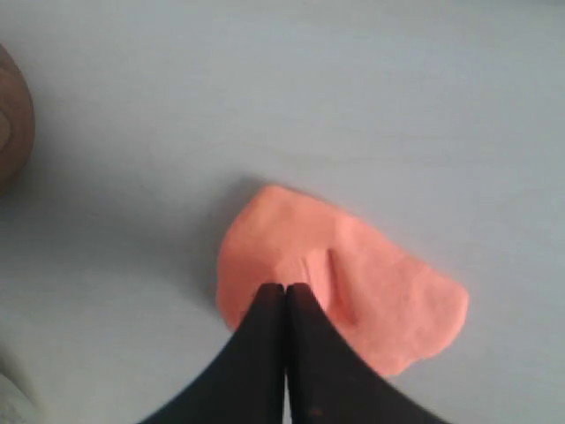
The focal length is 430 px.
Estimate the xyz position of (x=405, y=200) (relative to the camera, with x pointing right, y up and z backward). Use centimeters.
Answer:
(3.8, -0.2, -13.4)

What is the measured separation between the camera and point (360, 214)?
0.449 feet

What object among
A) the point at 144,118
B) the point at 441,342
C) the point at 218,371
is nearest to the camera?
the point at 218,371

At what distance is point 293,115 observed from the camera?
0.139 m

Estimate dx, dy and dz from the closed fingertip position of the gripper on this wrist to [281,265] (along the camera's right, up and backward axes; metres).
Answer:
(-0.002, 0.013, -0.009)

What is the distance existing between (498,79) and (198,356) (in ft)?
0.430

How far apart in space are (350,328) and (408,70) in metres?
0.078

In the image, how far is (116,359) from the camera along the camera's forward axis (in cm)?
16.2

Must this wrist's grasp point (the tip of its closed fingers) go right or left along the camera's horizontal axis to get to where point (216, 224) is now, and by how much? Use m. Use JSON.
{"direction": "left", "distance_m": 0.023}

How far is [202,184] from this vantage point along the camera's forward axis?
0.148 meters

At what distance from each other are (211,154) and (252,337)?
0.245ft

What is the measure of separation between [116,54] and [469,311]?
14.2cm

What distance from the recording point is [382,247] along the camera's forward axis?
12.8 centimetres

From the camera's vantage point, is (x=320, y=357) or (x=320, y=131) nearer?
(x=320, y=357)

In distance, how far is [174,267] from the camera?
0.153 m

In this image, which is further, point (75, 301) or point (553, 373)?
point (75, 301)

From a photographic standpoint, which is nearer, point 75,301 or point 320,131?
point 320,131

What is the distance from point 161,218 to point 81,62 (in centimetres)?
6.1

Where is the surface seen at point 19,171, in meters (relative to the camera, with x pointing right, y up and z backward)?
(-0.090, 0.008, -0.151)

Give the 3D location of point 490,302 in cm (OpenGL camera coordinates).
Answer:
(6.3, -3.2, -13.1)

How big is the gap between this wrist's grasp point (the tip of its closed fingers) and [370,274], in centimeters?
2.7

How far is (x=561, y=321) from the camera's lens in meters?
0.127

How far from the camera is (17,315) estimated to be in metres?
0.169

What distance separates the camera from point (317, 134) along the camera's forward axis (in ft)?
0.451

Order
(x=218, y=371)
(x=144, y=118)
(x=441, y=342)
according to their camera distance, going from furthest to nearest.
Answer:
(x=144, y=118), (x=441, y=342), (x=218, y=371)

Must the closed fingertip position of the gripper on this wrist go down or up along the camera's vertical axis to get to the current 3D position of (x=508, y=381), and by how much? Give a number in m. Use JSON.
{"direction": "down", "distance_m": 0.022}

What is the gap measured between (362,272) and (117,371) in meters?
0.100
